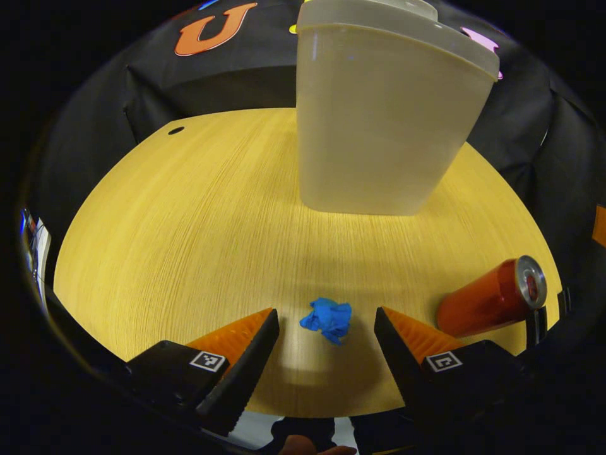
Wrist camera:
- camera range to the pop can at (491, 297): 9.2 cm
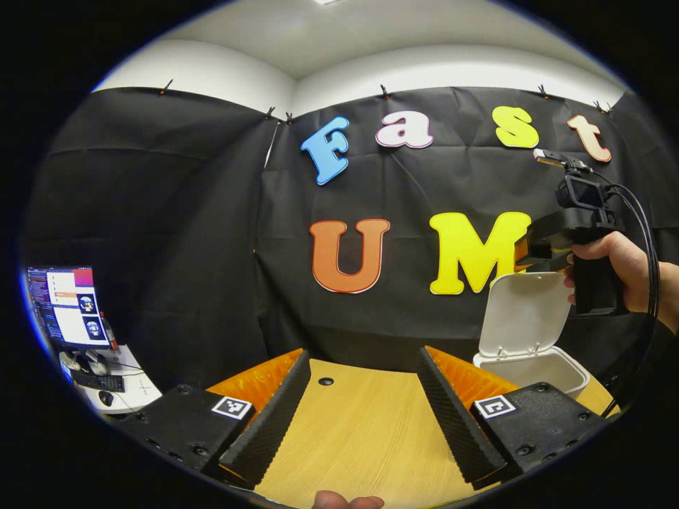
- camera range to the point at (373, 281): 77.2 cm
